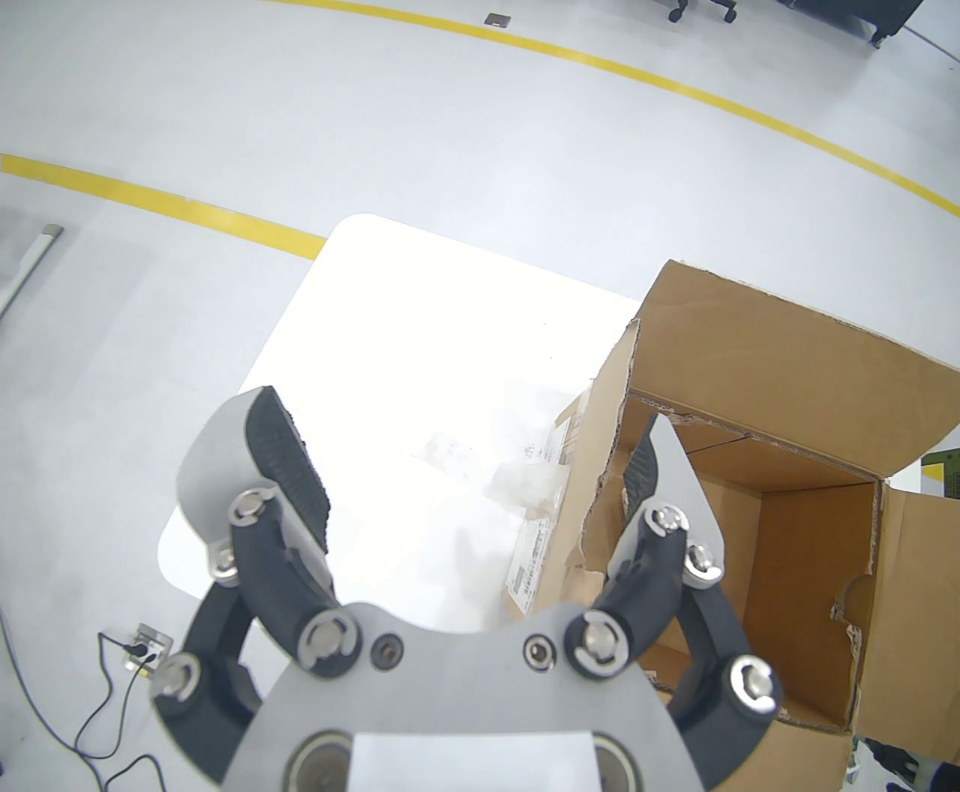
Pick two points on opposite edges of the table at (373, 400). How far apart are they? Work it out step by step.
Actual span ≈ 38.4 cm
Edges: (261, 351), (511, 461)
Span in pixels = sqrt((511 - 261)^2 + (461 - 351)^2) = 273 px
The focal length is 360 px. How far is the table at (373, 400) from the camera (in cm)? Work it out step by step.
Distance from the camera = focal length * actual span / span in pixels = 360 * 38.4 / 273 = 50.6 cm
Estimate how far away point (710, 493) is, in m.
0.47
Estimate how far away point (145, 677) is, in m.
0.86
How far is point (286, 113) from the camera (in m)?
1.45
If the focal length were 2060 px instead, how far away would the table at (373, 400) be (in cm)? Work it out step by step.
Distance from the camera = focal length * actual span / span in pixels = 2060 * 38.4 / 273 = 289.8 cm
